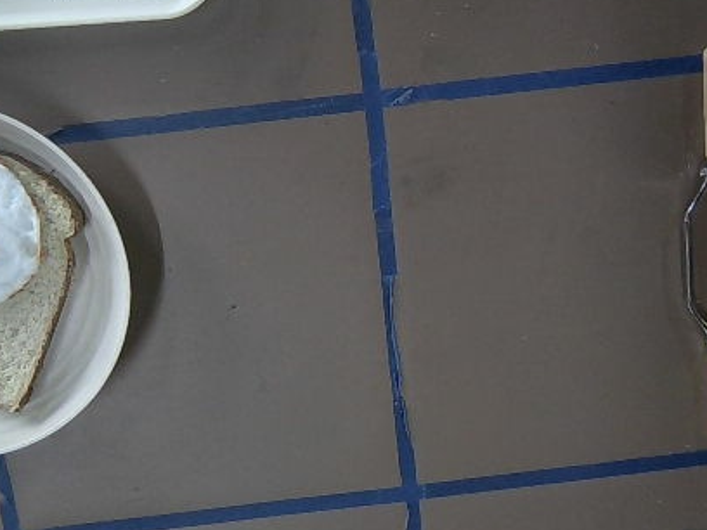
how far between the point at [683, 9] and the point at [77, 26]
Report lengths in inches. Return JSON.
=> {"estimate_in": 13.2}
Depth of the point at [683, 9] from the viewer? Report lengths in inches. Return JSON.
=> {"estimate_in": 17.6}
From where this photo was taken, how far away is the point at [534, 2]? Report lengths in inches. Return JSON.
=> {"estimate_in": 17.5}
From the point at [123, 54], how far is the point at [96, 146]? Report lengths in inches. Return JSON.
=> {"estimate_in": 2.1}
Tell me the distance between the point at [534, 2] and the point at [44, 111]. Report lengths in inches. Return JSON.
=> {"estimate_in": 11.0}
